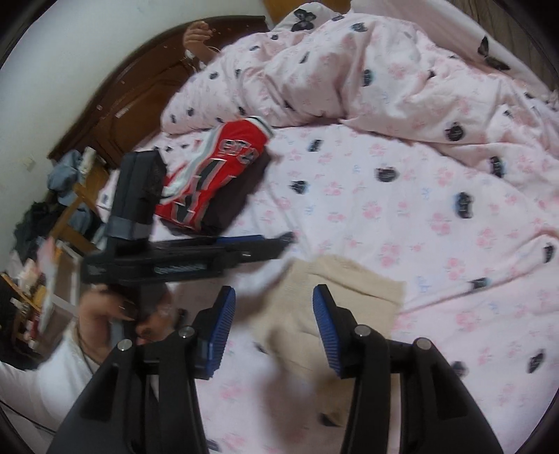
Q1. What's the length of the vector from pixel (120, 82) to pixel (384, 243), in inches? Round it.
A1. approximately 58 in

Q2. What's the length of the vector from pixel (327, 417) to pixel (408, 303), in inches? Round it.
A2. approximately 5 in

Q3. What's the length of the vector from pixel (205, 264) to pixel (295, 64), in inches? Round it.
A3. approximately 16 in

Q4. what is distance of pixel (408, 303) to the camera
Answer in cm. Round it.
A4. approximately 18 cm

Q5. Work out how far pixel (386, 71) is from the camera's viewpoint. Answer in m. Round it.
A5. approximately 0.22 m

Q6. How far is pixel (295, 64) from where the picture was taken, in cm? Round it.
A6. approximately 32 cm

